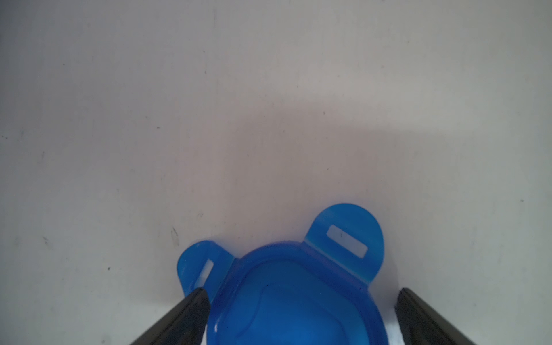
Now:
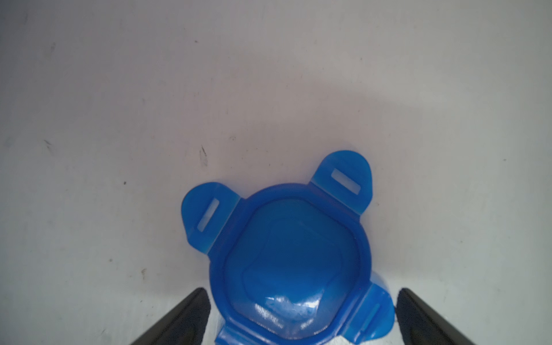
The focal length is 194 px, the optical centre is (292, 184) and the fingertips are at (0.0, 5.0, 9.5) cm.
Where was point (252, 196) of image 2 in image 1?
[245, 257]
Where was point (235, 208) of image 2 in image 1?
[230, 269]
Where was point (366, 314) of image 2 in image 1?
out of view
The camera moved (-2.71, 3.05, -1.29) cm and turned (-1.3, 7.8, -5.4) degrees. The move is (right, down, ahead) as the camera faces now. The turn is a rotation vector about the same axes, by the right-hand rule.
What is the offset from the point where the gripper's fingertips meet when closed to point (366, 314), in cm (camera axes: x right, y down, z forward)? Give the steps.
Match in image 1: out of view, so can't triangulate
Estimated depth ≈ 10.7 cm
Right of the camera ≈ 4.0 cm
Down from the camera ≈ 6.7 cm
Offset = (right, down, depth) - fingertips = (4.0, 6.7, 10.7) - (0.0, 5.0, 9.5) = (4.0, 1.7, 1.2) cm
If I closed now, would that point be between the fingertips? no
